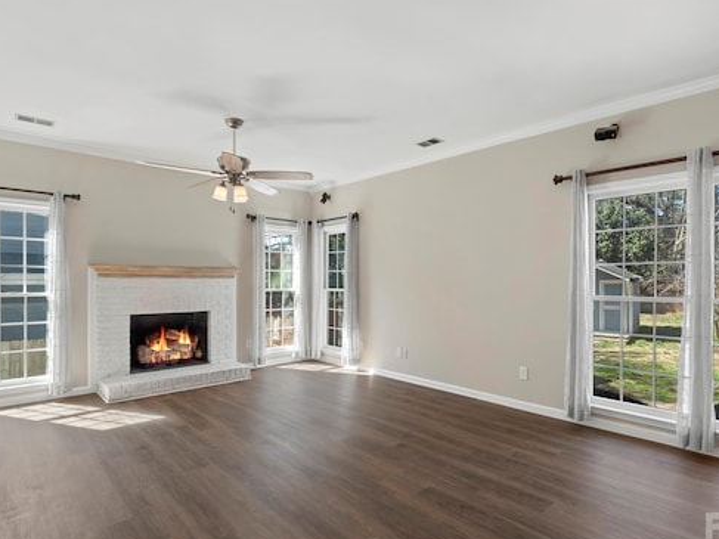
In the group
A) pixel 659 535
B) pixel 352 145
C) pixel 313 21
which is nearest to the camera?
pixel 659 535

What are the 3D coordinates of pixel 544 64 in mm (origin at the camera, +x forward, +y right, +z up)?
(3202, 1358, 1500)

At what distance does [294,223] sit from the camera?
23.9ft

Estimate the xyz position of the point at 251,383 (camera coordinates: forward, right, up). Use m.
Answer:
(5.78, -1.39, -1.49)

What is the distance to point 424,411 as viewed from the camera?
448 cm

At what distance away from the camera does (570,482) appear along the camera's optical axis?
285cm

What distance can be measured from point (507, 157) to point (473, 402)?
2.72 metres

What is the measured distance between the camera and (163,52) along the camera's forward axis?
3.16 meters

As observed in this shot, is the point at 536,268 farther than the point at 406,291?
No

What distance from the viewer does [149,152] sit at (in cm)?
564

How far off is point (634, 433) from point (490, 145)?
10.5 feet

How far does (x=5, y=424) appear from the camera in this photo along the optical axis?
4294 mm

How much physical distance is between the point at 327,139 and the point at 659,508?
438 cm

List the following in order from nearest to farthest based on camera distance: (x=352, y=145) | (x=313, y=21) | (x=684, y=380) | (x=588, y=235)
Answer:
(x=313, y=21) → (x=684, y=380) → (x=588, y=235) → (x=352, y=145)

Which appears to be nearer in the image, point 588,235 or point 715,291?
point 715,291

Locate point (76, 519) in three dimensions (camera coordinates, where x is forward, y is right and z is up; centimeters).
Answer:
(257, -161, -143)

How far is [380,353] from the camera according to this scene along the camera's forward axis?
6.30m

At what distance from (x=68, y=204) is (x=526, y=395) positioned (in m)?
5.55

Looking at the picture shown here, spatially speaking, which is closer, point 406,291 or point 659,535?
point 659,535

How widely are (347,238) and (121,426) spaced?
3743 millimetres

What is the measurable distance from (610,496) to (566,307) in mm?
1900

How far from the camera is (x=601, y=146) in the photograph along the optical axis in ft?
13.1

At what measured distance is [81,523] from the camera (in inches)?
99.3
